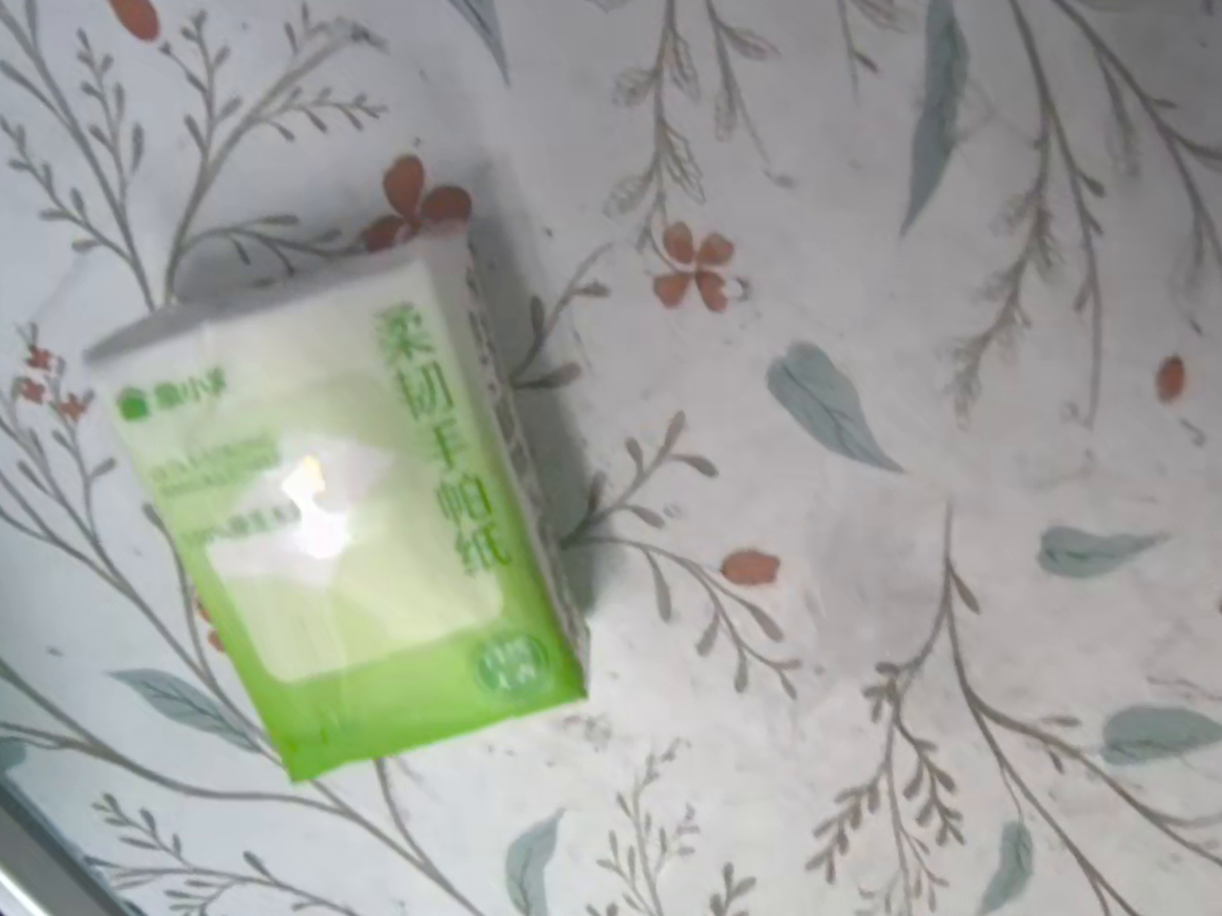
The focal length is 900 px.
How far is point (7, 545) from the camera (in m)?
0.164
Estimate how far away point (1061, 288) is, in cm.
16.1
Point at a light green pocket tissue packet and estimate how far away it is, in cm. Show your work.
Location: (318, 435)
Edges: (271, 288), (412, 746)
Span in the image = √((412 - 271)² + (746 - 288)²) = 479 px
Actual span ≈ 7.1 cm
Distance = focal length × actual span / span in the image = 900 × 7.1 / 479 = 13.3 cm
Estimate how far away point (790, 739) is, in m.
0.187
